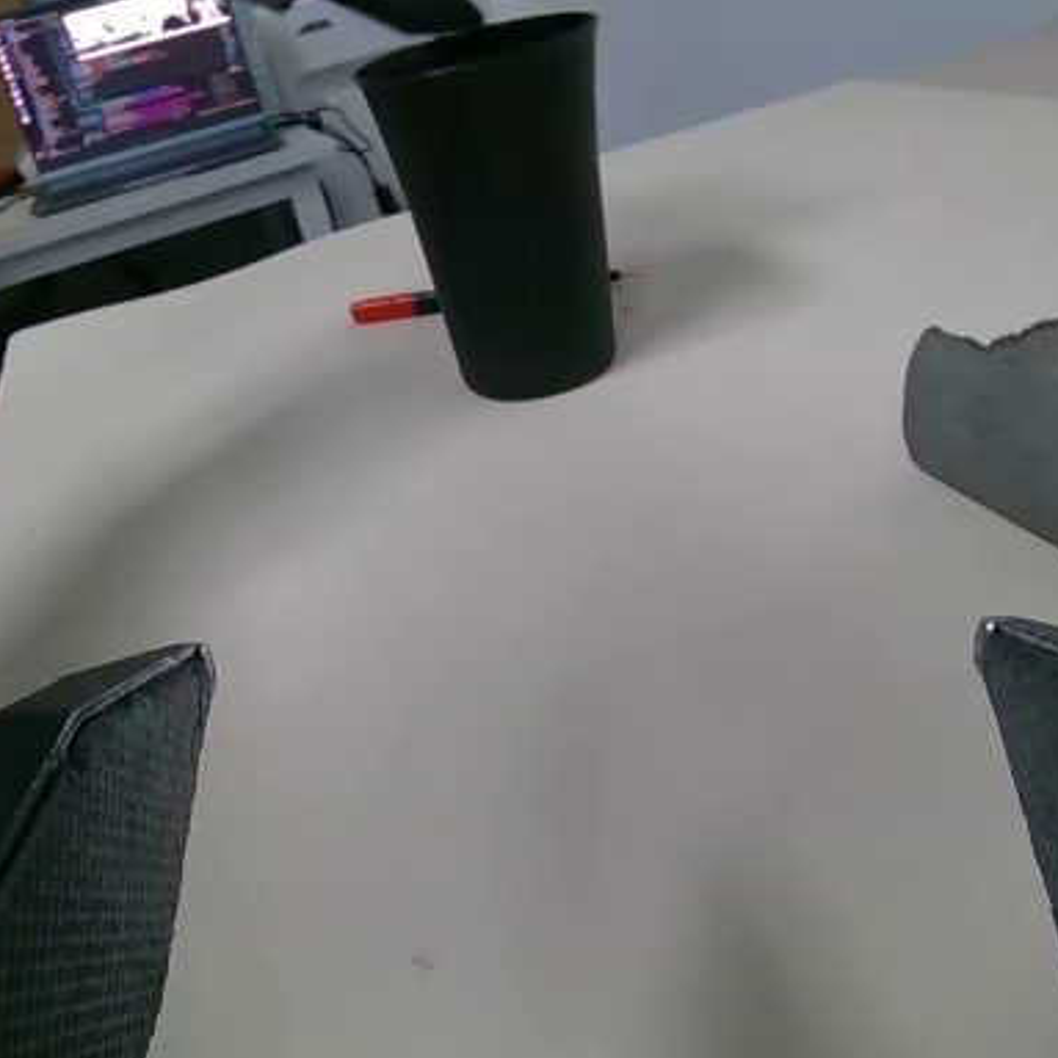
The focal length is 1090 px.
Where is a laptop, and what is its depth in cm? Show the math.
Location: (133, 78)
Edges: (17, 116), (250, 54)
Span in pixels = sqrt((250 - 17)**2 + (116 - 54)**2) = 241 px
Real span ~ 30.8 cm
Distance from the camera = focal length * real span / span in pixels = 1090 * 30.8 / 241 = 139.3 cm
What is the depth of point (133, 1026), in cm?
7.8
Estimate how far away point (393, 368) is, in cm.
48.4
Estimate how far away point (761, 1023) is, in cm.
17.8
